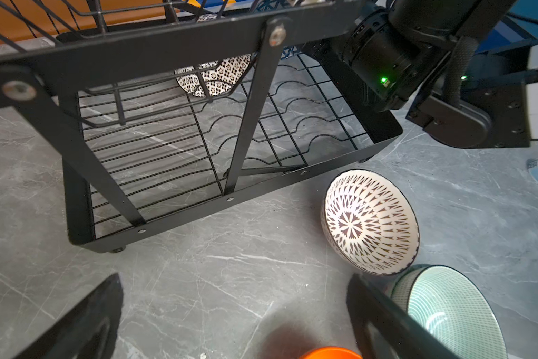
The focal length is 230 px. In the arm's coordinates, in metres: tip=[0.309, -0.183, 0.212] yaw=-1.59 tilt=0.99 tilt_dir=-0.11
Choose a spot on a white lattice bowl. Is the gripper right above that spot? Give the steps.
White lattice bowl: pixel (367, 215)
Spot straight below the gripper: (212, 293)
Offset right in the image ≈ 0.206 m
Offset up in the image ≈ 0.084 m
Image right, in the arm's axes = (cos(yaw), sin(yaw)) = (cos(-1.59), sin(-1.59)) = (-0.019, -1.000)
Image up, in the arm's axes = (-sin(yaw), cos(yaw)) = (1.000, -0.019)
Move = offset right * image right + offset up * image up = 0.206 * (-0.019, -1.000) + 0.084 * (1.000, -0.019) = (0.080, -0.208) m
Target = tip + move = (0.309, -0.183) + (0.080, -0.208) = (0.389, -0.391) m
Distance to move = sqrt(0.080^2 + (-0.208)^2) = 0.223 m
Lined up (within 0.02 m)? 0.223 >= 0.02, so no
